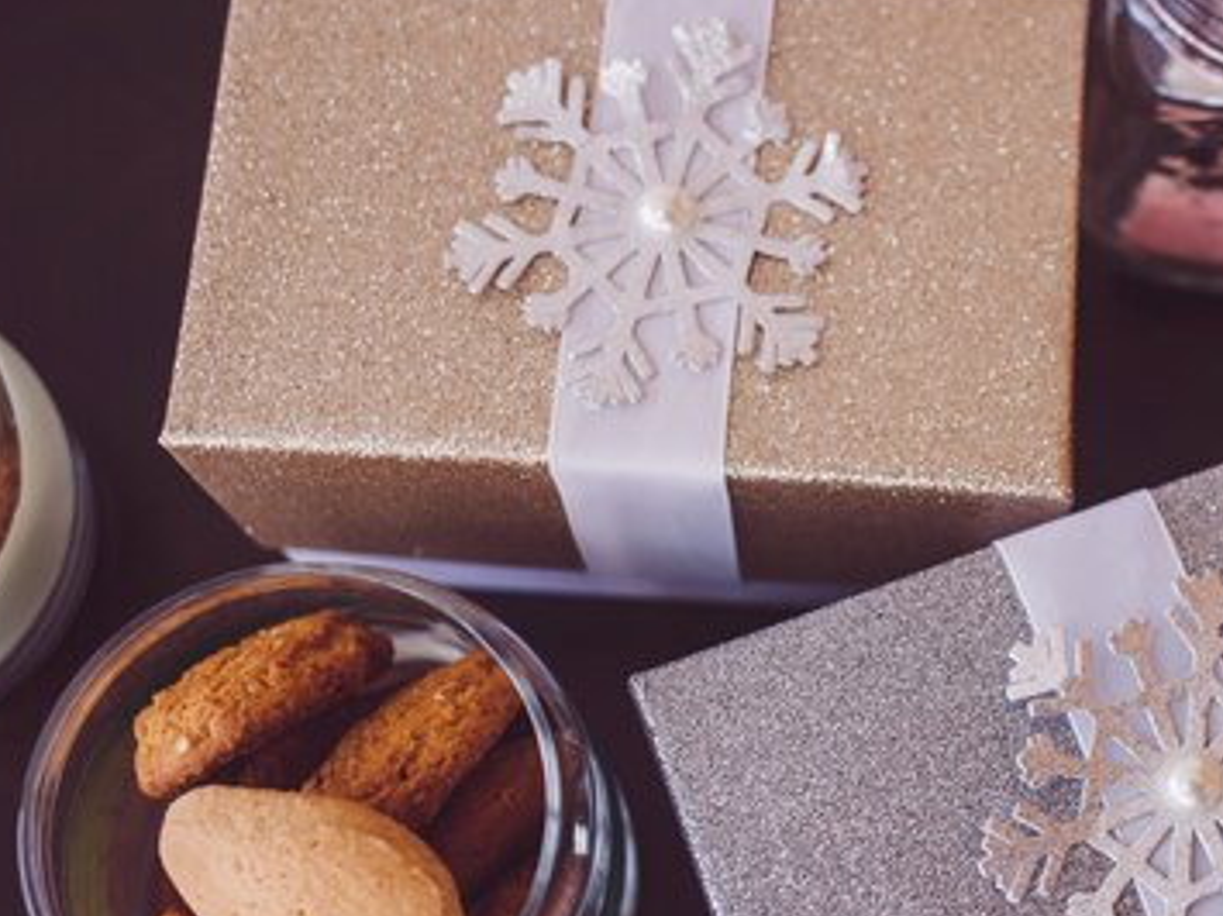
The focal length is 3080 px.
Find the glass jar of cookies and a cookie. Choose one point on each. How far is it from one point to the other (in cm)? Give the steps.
Glass jar of cookies: at (322, 848), depth ~ 56.5 cm
Cookie: at (315, 893), depth ~ 56.4 cm
Difference across the image ~ 0.8 cm
Depth difference = 56.5 - 56.4 = 0.1 cm
Straight-line distance = sqrt(difference across the image**2 + depth difference**2) = sqrt(0.8**2 + 0.1**2) = 0.8 cm
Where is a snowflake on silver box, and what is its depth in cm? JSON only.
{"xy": [1190, 793], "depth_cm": 58.0}
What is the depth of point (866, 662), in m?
0.588
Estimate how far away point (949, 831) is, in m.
0.581
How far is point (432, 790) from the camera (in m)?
0.593
